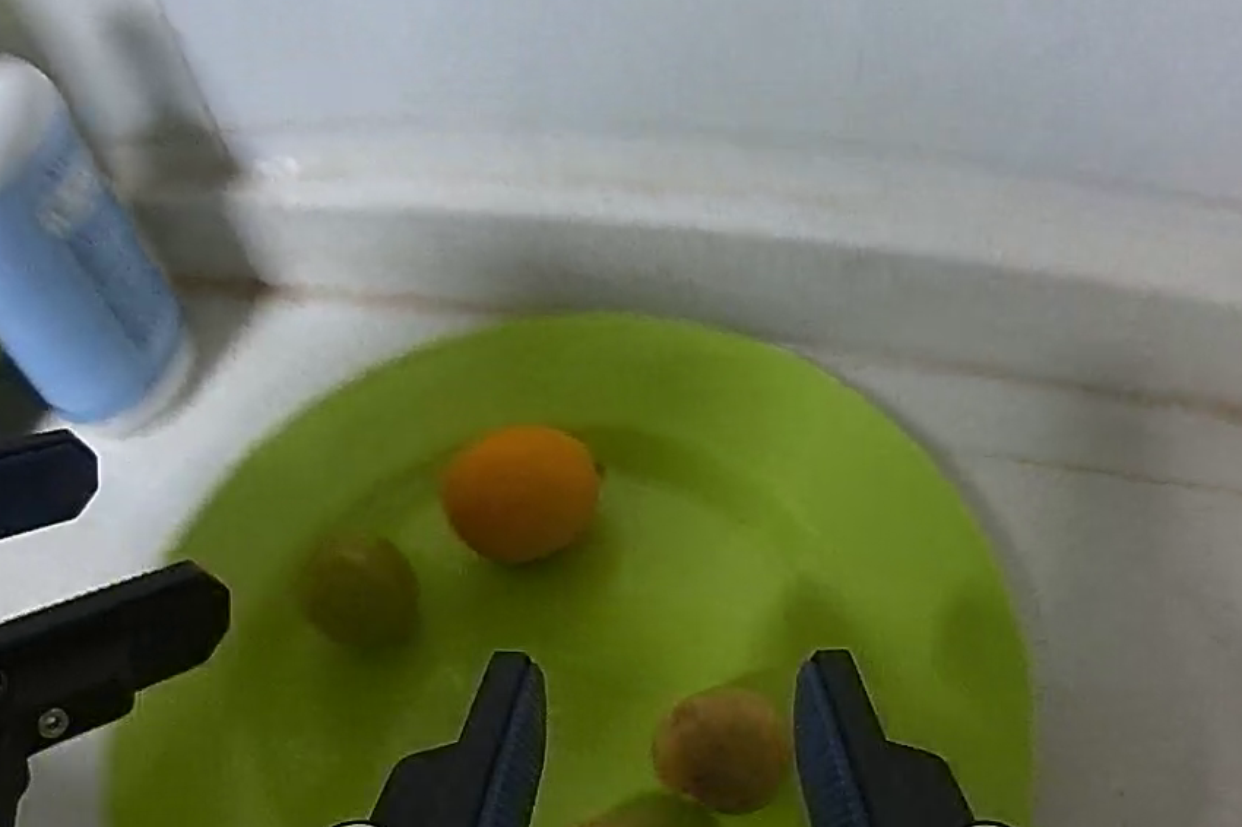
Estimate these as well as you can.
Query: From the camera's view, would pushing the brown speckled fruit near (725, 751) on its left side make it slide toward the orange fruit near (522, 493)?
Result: no
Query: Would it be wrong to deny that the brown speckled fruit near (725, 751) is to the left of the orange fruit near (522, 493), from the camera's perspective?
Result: no
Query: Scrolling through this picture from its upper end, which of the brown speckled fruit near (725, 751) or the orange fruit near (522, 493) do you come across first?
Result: the orange fruit
